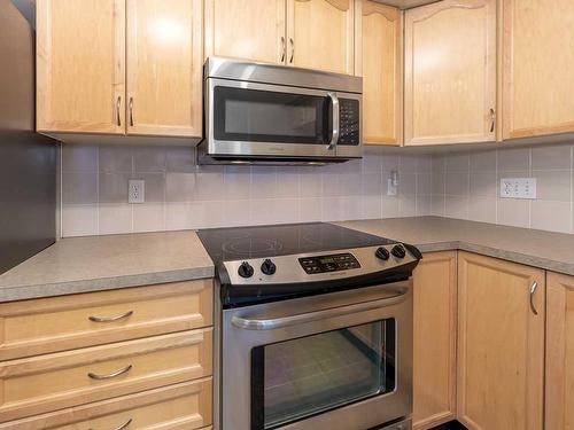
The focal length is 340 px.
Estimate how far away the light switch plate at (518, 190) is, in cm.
176.5
